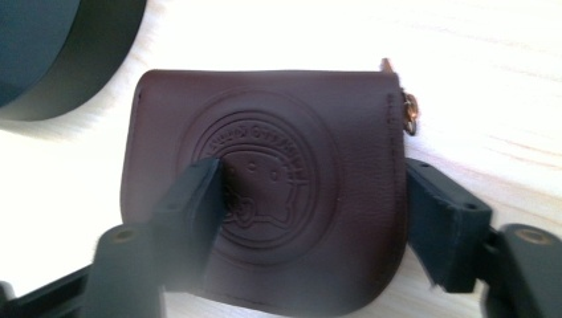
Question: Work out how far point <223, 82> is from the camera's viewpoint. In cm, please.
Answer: Approx. 10.4 cm

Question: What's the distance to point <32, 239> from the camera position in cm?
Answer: Approx. 15.8 cm

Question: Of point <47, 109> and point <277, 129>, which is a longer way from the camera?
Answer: Point <47, 109>

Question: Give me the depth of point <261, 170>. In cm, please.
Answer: Approx. 9.9 cm

